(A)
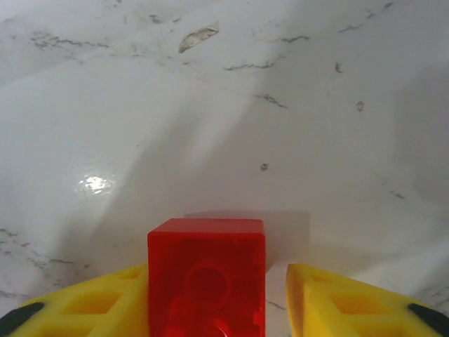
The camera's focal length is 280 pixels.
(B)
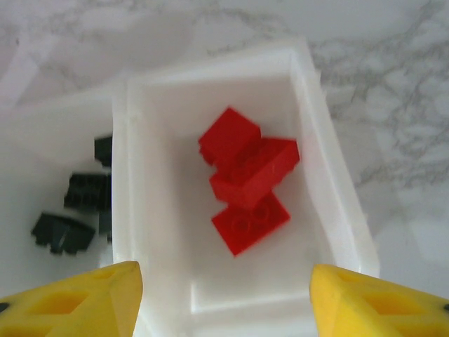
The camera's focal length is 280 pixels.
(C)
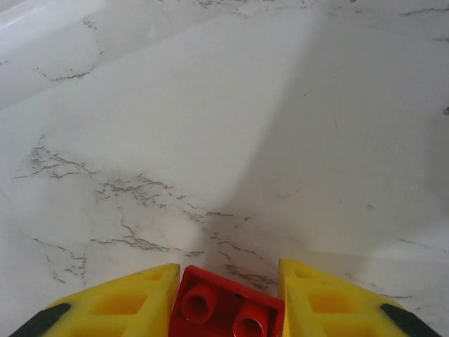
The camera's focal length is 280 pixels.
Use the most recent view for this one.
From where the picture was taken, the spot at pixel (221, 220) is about 10.2cm away.
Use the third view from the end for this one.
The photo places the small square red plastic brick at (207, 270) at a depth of 7.3cm.
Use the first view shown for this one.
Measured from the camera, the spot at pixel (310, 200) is 9.2cm away.
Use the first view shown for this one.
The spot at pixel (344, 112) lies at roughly 9.0cm from the camera.
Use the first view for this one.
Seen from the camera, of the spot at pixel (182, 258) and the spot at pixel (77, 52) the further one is the spot at pixel (77, 52).
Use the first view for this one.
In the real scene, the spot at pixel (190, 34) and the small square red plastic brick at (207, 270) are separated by 7.7cm, point to point.
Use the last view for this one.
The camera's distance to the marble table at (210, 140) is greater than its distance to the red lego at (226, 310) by 2.3cm.
